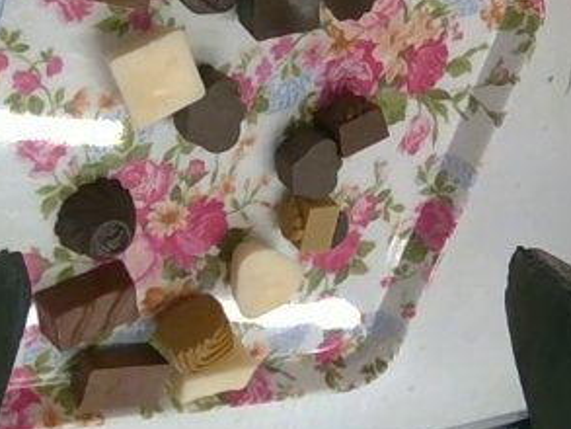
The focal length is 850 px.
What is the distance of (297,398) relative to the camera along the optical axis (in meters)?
0.439

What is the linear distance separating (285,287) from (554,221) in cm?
20.4

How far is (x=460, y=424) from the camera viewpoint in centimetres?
55.2

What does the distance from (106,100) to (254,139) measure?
0.067m

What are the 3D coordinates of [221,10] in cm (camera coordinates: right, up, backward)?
(-2.2, 6.9, -28.0)

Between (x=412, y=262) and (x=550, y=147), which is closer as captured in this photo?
(x=412, y=262)

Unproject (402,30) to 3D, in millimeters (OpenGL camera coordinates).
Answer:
(48, 76, -345)

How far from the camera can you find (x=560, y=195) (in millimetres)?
480

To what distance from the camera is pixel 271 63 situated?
317 millimetres

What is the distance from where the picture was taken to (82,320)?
12.28 inches

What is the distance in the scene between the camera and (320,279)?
396 millimetres

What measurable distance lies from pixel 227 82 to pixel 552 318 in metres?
0.189

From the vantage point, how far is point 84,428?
34.0cm

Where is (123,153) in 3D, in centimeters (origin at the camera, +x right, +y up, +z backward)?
(-5.8, 2.2, -30.1)

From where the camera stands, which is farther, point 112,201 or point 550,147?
point 550,147

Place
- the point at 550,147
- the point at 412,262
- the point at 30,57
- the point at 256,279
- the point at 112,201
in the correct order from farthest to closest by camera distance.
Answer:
the point at 550,147 > the point at 412,262 > the point at 256,279 > the point at 112,201 > the point at 30,57

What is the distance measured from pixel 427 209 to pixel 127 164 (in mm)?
165

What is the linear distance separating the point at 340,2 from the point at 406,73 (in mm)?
69

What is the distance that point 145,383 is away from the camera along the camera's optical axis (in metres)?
0.343

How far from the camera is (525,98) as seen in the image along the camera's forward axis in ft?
1.374

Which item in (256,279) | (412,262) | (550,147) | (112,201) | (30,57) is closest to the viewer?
(30,57)

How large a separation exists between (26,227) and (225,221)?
0.083 meters

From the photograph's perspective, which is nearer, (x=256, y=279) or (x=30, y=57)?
(x=30, y=57)
